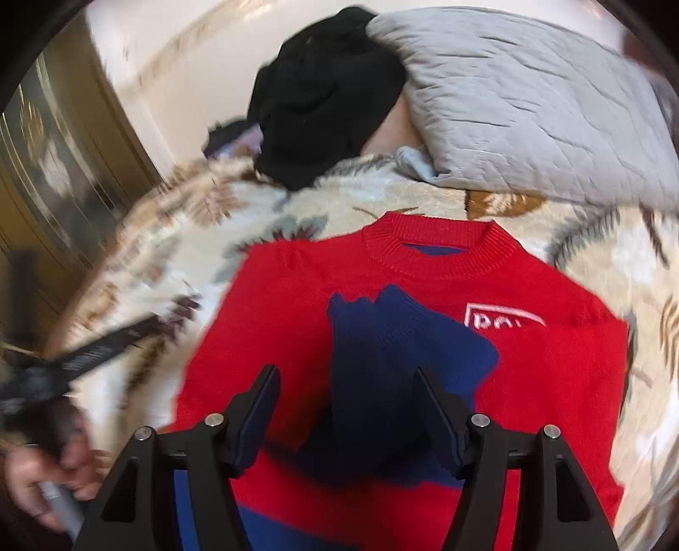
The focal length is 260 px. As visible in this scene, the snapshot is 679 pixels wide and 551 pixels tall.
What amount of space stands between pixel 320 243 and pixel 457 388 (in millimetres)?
210

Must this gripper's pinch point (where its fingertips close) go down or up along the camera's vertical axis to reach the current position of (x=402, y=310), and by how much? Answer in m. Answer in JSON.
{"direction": "up", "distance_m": 0.028}

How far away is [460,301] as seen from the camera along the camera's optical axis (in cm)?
20.5

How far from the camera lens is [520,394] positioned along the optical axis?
14.5 cm

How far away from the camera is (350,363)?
166mm

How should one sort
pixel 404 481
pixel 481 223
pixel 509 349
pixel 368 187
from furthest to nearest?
pixel 368 187 > pixel 481 223 > pixel 509 349 > pixel 404 481

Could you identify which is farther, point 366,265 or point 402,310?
point 366,265

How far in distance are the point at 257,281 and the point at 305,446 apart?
166 millimetres

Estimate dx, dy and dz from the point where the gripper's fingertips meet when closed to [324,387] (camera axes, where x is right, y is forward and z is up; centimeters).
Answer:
(-1.5, 4.6, -2.5)

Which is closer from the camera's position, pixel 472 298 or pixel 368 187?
pixel 472 298

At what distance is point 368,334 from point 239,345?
0.374ft

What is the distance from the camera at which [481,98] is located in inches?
8.62

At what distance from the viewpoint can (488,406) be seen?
0.149 metres

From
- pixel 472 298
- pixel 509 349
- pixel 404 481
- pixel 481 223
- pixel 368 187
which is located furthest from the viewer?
pixel 368 187

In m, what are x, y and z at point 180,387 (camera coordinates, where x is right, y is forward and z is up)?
(-0.164, 0.213, -0.089)

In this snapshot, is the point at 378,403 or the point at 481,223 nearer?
the point at 378,403

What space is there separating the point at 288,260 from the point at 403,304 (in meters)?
0.137

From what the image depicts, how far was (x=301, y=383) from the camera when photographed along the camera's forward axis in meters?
0.180

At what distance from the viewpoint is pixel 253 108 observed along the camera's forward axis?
0.562 m

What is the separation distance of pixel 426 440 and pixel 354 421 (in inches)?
1.80

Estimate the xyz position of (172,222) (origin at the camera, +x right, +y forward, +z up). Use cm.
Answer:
(-36.4, 44.7, 16.2)

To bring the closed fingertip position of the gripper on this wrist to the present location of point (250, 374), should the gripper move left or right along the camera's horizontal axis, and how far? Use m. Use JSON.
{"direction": "left", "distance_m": 0.076}

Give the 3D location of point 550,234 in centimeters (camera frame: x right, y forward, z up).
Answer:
(24.1, 22.9, 7.6)

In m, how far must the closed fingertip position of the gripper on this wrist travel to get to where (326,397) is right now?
0.053

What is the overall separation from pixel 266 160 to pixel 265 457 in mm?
472

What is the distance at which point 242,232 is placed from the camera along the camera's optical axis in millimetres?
361

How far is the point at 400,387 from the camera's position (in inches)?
5.88
